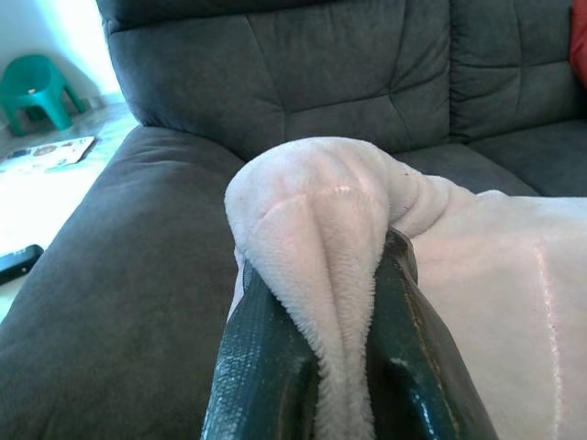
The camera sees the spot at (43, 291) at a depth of 374mm.
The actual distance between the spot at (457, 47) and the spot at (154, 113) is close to 655mm.
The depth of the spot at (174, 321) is 358mm.
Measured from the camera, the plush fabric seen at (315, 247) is 61mm away.
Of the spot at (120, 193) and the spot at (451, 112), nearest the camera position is the spot at (120, 193).
